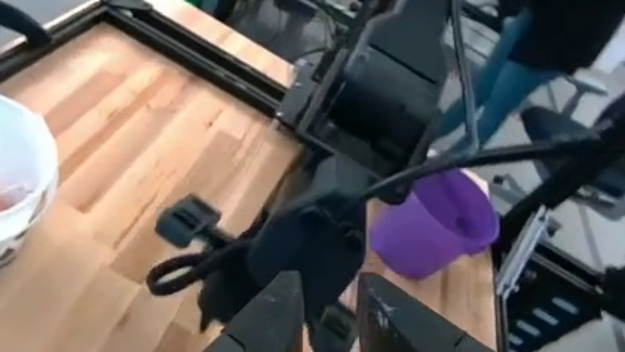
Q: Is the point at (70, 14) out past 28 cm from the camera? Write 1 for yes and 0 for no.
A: 1
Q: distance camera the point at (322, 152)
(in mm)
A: 299
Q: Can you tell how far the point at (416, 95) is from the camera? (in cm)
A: 30.8
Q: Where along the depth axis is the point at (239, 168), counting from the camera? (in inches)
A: 26.1
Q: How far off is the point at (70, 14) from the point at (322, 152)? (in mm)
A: 582
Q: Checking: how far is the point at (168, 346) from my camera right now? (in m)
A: 0.444
